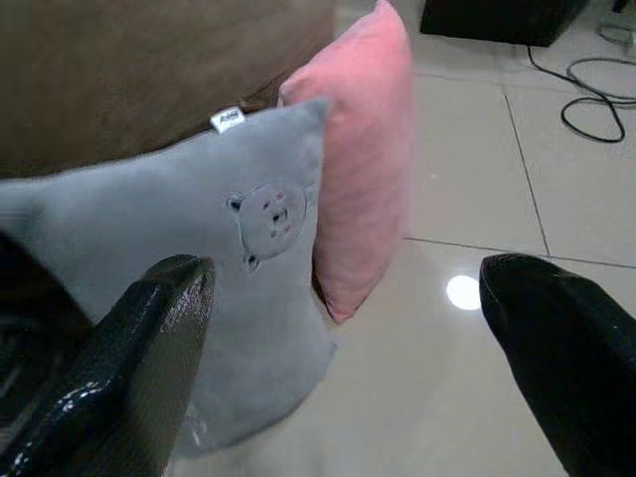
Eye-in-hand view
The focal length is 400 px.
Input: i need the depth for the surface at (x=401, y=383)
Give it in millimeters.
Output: 569 mm
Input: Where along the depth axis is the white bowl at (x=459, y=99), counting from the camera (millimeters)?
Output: I'd need a view that shows the white bowl, and this one doesn't.
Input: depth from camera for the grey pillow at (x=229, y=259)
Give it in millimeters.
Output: 319 mm
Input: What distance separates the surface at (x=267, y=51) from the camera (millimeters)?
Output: 415 mm
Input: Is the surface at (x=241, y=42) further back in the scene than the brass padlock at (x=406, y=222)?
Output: I can't spot any brass padlock.
